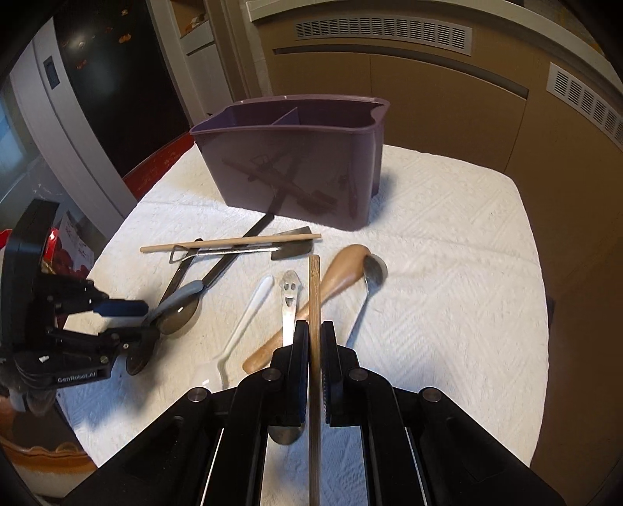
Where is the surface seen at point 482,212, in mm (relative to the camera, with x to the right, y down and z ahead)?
(198, -60, 224)

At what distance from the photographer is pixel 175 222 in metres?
0.28

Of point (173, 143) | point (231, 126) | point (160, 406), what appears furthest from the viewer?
point (173, 143)

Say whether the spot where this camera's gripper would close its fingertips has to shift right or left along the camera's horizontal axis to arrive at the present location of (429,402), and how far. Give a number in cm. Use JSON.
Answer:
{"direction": "right", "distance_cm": 3.6}

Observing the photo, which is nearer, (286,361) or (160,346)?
(286,361)

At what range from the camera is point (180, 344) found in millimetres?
187

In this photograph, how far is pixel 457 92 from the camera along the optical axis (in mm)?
397

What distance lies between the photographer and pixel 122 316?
17.4 centimetres

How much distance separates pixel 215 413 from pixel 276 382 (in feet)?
0.08

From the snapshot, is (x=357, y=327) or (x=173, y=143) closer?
(x=357, y=327)

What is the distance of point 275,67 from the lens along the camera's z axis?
73.1cm

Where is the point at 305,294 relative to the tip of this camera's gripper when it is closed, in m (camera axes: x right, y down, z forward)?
(-0.007, -0.011, 0.071)

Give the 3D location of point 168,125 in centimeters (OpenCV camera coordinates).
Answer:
(-136.3, -130.9, 168.5)

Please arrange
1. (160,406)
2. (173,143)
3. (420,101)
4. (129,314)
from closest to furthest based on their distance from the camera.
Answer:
(160,406) < (129,314) < (420,101) < (173,143)

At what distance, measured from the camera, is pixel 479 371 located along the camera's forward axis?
0.14m

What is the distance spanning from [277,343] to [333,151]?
15.1 cm

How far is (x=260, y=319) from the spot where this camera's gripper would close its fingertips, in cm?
7.9

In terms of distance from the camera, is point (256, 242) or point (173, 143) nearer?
point (256, 242)

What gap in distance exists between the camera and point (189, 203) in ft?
0.99

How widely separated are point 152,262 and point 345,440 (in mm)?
280

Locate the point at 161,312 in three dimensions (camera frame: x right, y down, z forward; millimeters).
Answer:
(-148, 47, 198)

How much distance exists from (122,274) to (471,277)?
1.330ft

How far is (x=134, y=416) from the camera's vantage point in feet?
0.48

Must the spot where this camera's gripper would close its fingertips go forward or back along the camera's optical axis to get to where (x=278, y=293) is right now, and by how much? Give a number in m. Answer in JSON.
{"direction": "forward", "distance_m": 0.076}

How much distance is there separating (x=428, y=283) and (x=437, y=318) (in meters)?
0.03

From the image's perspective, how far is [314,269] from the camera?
0.17 m

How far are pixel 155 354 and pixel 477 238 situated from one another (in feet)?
1.12
